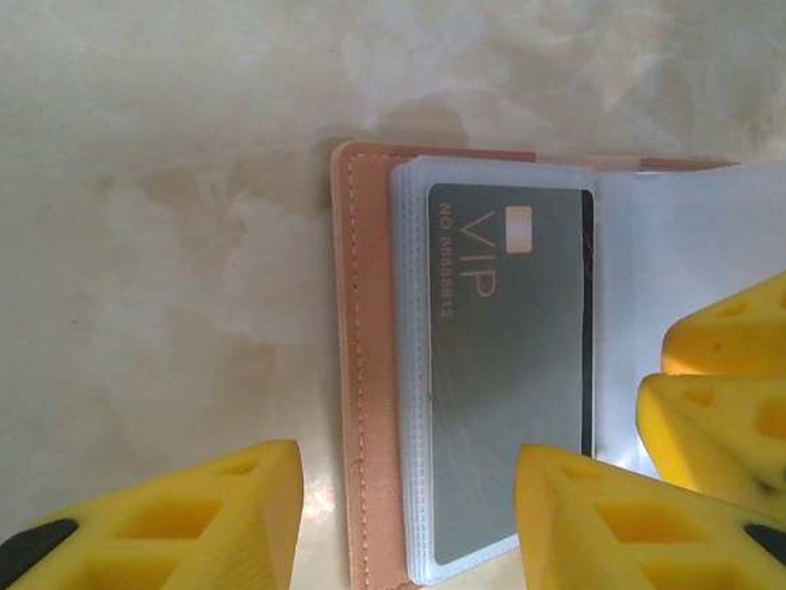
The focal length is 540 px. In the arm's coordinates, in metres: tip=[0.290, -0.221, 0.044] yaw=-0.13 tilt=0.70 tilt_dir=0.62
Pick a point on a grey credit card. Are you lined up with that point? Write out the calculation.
Grey credit card: at (511, 248)
Going straight down, the gripper lands at: (338, 427)
Error right in the image ~ 0.037 m
Error up in the image ~ 0.040 m
Image right, in the arm's axes = (cos(yaw), sin(yaw)) = (cos(-0.13), sin(-0.13)) = (0.992, -0.130)
Image up, in the arm's axes = (-sin(yaw), cos(yaw)) = (0.130, 0.992)
Move = error right * image right + error up * image up = 0.037 * (0.992, -0.130) + 0.040 * (0.130, 0.992) = (0.042, 0.035) m
Goal = tip + move = (0.290, -0.221) + (0.042, 0.035) = (0.332, -0.186) m
Length of the move = sqrt(0.042**2 + 0.035**2) = 0.055 m
Lined up (within 0.02 m)? 0.055 >= 0.02, so no
